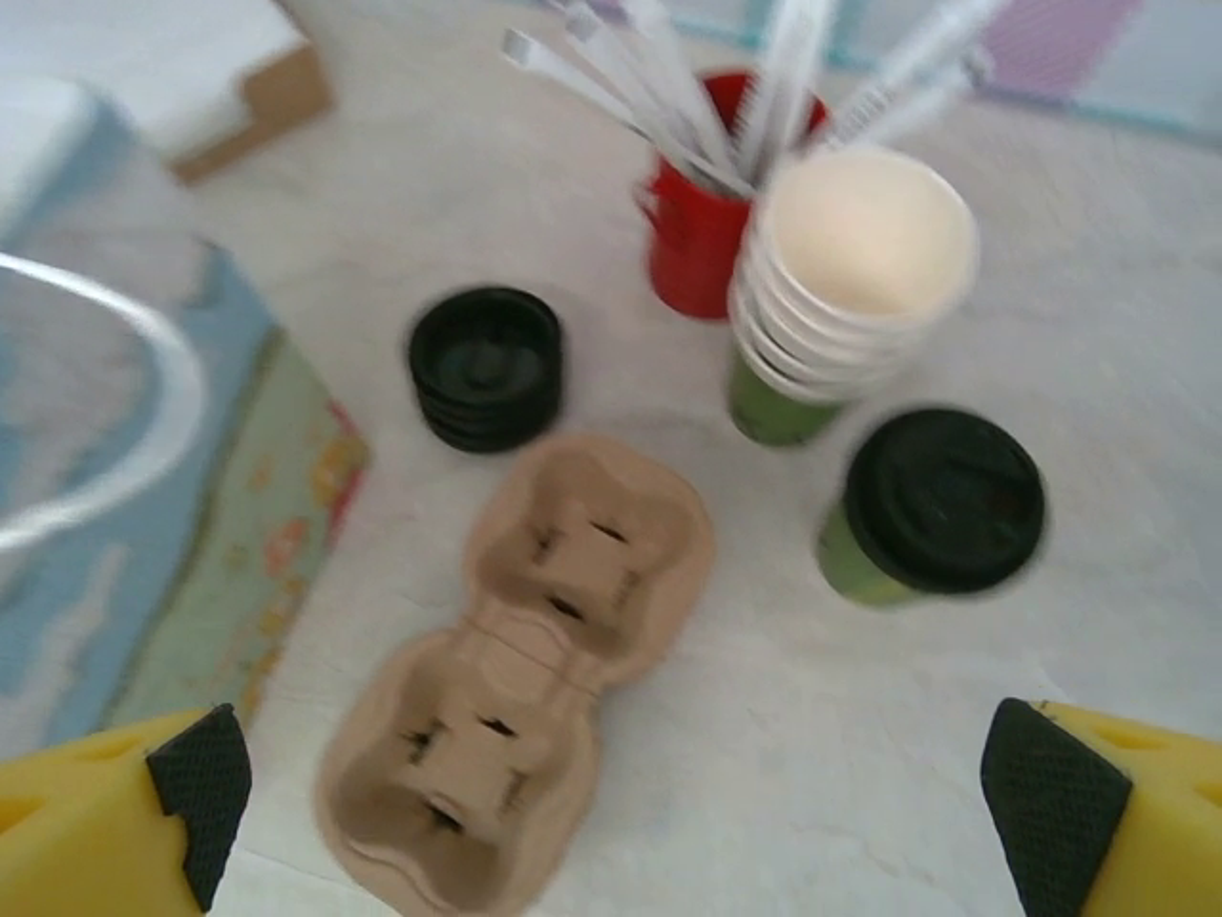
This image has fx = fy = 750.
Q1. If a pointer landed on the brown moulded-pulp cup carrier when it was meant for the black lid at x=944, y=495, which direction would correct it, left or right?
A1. right

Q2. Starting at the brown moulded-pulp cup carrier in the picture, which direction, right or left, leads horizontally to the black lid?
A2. right

